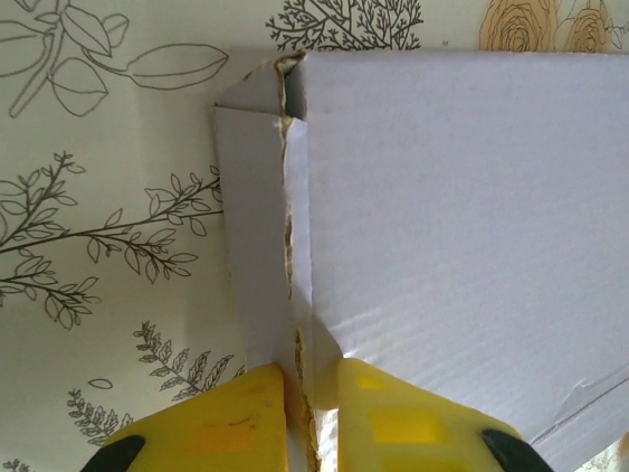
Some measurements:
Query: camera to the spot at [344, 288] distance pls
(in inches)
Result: ~3.4 in.
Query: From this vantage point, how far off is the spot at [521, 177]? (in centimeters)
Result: ~11.3 cm.
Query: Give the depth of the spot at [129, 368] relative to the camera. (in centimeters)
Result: ~9.8 cm.
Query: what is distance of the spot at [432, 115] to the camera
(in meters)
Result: ~0.089 m.
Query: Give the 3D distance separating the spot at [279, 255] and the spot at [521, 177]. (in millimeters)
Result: ~71 mm.
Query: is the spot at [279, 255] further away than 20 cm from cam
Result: No.
